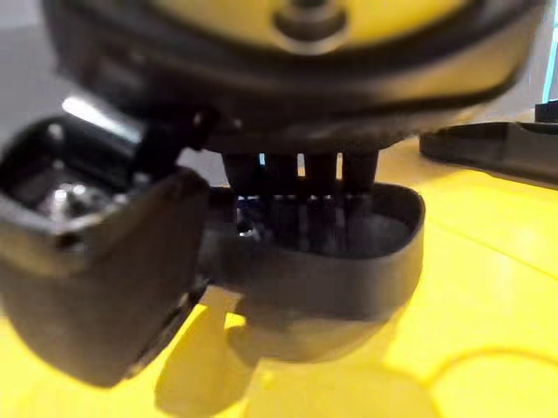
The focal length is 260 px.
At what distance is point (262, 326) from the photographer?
0.12 m

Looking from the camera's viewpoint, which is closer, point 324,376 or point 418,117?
point 418,117

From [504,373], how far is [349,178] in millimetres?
96

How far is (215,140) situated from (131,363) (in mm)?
61

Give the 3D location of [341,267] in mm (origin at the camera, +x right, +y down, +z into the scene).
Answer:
(21, 20, 98)

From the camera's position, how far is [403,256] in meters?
0.10

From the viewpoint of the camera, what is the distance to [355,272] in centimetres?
9.8

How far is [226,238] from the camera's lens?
103 millimetres

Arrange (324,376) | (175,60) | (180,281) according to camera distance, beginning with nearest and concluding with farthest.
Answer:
(175,60)
(180,281)
(324,376)

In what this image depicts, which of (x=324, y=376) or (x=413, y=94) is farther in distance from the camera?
(x=324, y=376)

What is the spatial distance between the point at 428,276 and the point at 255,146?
0.365ft

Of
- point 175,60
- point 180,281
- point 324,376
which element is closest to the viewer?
point 175,60

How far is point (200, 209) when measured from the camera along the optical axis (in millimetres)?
69

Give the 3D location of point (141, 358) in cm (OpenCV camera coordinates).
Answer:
(-3.8, 3.8, 7.0)

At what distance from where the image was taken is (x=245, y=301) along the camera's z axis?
0.432 feet

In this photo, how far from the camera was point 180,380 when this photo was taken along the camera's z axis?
0.334ft

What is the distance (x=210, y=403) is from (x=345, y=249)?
77 millimetres

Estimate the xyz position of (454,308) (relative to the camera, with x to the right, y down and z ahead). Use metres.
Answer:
(0.074, 0.041, 0.115)

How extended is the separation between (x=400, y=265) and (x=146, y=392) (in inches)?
4.35

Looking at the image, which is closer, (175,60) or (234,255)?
(175,60)

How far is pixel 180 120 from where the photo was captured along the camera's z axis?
0.176 ft

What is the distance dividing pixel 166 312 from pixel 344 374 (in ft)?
0.22

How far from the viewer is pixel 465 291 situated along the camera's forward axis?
121mm
